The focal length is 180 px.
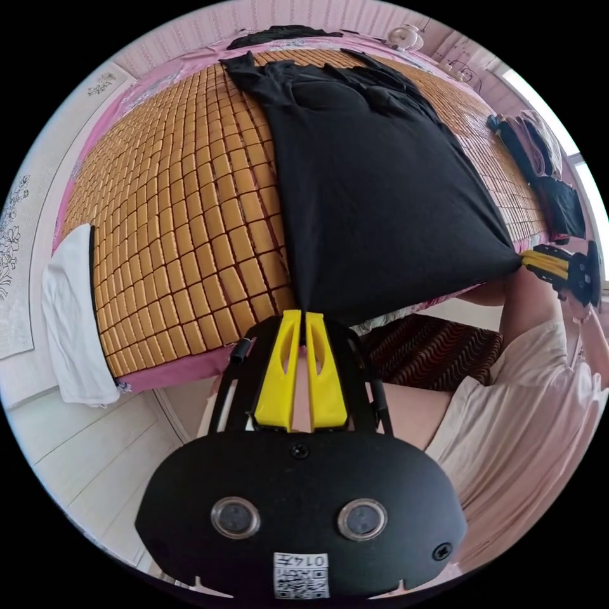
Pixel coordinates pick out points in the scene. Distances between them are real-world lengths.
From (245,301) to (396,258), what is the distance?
191 mm

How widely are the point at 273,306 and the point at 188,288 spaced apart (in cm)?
12.4

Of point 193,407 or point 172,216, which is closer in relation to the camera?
point 172,216

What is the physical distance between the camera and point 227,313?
20.9 centimetres

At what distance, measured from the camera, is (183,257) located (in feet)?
0.669

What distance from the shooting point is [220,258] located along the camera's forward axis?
0.666 ft

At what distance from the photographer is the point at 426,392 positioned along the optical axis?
22.7 cm

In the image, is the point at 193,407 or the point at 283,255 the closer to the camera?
the point at 283,255

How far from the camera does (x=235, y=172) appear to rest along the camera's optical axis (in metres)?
0.193

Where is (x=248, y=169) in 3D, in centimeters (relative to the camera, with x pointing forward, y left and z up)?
(19.6, 7.9, 19.7)

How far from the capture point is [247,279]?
20.5cm

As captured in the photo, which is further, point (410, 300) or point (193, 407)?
point (193, 407)

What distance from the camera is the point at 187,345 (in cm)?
21.3

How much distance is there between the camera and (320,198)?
0.193 m

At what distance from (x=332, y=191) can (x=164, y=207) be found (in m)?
0.251

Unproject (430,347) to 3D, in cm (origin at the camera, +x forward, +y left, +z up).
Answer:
(42.9, -35.4, -10.4)

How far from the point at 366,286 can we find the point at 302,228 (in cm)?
9.9

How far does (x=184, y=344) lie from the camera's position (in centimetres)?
21.2

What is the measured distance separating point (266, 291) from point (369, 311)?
124 millimetres

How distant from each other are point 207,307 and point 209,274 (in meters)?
0.042

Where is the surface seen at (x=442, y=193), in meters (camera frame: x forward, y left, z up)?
(0.196, -0.218, 0.186)
